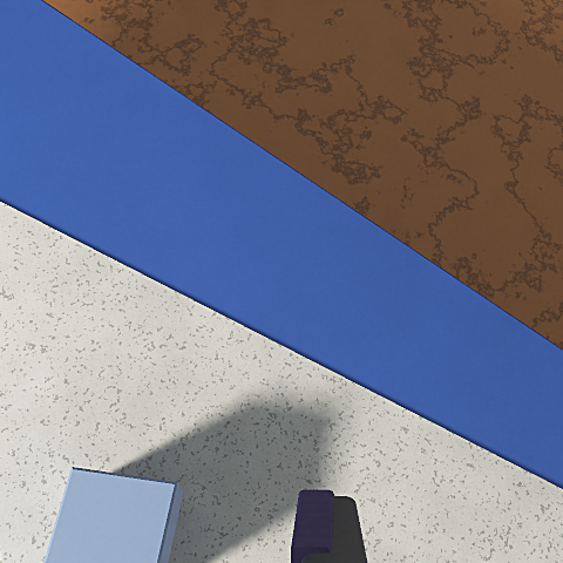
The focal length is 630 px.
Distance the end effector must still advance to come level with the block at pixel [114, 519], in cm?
8.5 cm forward.
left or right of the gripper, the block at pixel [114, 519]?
Left, judging by the image.
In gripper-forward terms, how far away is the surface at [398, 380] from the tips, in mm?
Estimated 179 mm.
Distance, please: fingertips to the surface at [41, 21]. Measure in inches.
Approximately 12.4 in.
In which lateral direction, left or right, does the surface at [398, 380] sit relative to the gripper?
For the surface at [398, 380], it's right.
